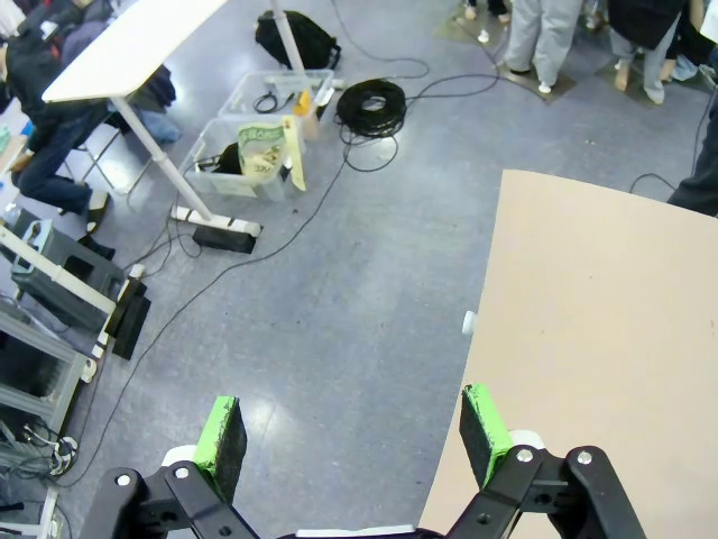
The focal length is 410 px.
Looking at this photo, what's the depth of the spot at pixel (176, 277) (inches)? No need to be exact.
I'd say 70in.
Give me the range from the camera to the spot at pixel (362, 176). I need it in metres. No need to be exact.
Depth: 1.77m.
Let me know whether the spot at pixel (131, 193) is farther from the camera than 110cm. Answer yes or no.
Yes
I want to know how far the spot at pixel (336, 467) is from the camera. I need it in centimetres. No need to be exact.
About 127cm.
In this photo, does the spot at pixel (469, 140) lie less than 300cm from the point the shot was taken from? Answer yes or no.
Yes
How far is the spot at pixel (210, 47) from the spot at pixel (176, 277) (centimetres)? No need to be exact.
The distance is about 207cm.
